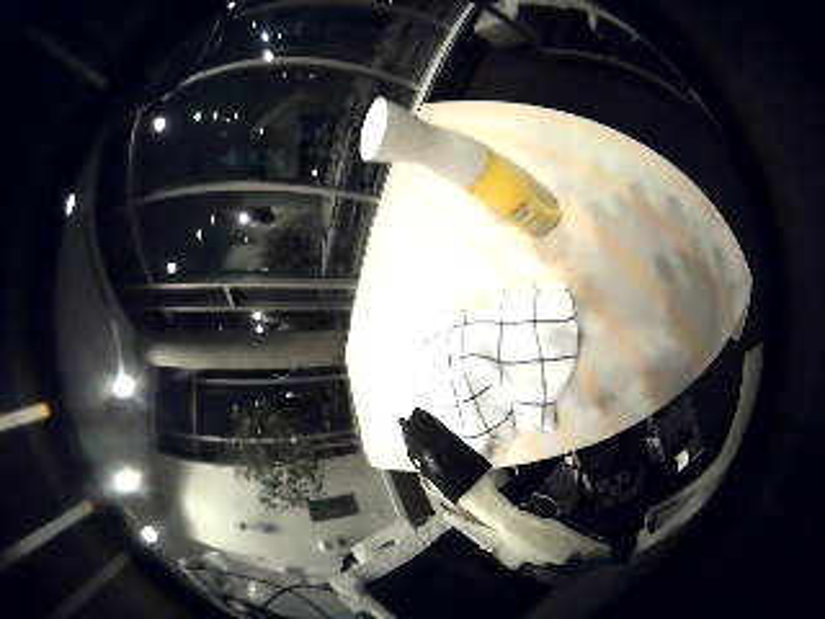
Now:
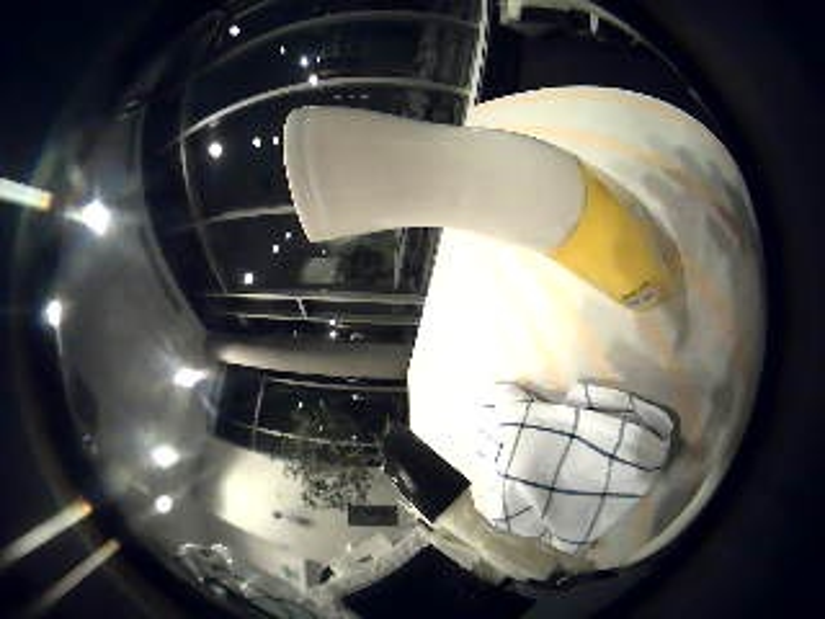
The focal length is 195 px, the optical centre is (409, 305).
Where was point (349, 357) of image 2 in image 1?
[281, 347]
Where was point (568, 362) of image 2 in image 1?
[490, 285]
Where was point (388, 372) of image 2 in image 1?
[323, 360]
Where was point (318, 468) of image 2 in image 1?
[268, 467]
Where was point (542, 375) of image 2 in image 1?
[472, 301]
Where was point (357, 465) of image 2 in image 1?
[305, 458]
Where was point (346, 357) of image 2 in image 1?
[279, 347]
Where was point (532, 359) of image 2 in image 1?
[463, 292]
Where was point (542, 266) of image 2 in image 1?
[467, 225]
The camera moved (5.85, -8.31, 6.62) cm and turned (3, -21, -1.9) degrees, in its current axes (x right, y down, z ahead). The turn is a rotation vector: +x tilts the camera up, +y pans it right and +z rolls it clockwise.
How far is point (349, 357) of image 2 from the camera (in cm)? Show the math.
Same point in image 1: (281, 347)
Lens distortion: too large to triangulate
Depth ≈ 273.8 cm
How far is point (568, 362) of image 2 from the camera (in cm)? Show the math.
Same point in image 1: (490, 285)
Lens distortion: too large to triangulate
Depth ≈ 19.1 cm
